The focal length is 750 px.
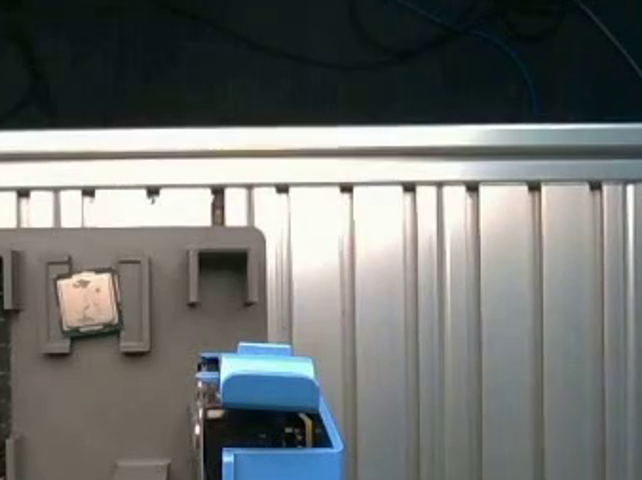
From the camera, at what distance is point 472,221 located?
0.496m

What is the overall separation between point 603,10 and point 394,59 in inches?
15.27

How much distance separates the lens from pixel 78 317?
427 millimetres

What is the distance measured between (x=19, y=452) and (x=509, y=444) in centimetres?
30.3

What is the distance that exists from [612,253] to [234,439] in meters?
0.422

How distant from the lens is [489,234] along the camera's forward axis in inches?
19.46

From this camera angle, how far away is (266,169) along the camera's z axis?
0.475 metres

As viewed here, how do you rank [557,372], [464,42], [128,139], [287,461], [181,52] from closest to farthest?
[287,461] < [128,139] < [557,372] < [181,52] < [464,42]

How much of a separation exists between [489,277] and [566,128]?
106 mm

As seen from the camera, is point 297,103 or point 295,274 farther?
point 297,103

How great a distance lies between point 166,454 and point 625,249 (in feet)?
1.042

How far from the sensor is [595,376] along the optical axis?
49.5 centimetres

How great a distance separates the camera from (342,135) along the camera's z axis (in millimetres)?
483

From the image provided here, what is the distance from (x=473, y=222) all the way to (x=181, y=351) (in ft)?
0.661

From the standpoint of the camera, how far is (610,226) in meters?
0.507

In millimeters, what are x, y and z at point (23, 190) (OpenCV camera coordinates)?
(-182, -31, 449)

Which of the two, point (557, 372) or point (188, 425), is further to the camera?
point (557, 372)

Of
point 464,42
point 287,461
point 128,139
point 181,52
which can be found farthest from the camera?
point 464,42

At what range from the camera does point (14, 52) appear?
1.279 m

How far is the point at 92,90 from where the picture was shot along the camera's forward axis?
1.296m

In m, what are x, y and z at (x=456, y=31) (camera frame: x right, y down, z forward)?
(0.233, -0.364, 1.424)

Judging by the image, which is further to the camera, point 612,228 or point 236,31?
point 236,31

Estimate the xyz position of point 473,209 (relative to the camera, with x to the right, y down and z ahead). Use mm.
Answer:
(95, -18, 497)
